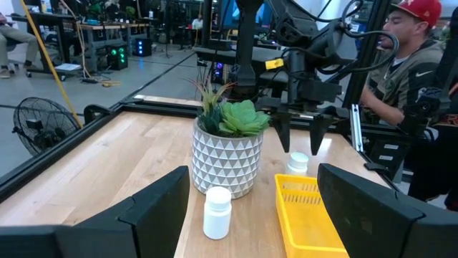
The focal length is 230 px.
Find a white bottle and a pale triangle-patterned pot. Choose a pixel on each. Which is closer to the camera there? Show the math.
White bottle: at (218, 206), depth ≈ 32.3 cm
Pale triangle-patterned pot: at (226, 157), depth ≈ 38.8 cm
Compare the depths: 32.3 < 38.8
Closer: white bottle
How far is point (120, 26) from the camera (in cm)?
396.5
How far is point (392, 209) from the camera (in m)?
0.063
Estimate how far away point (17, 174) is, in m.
0.410
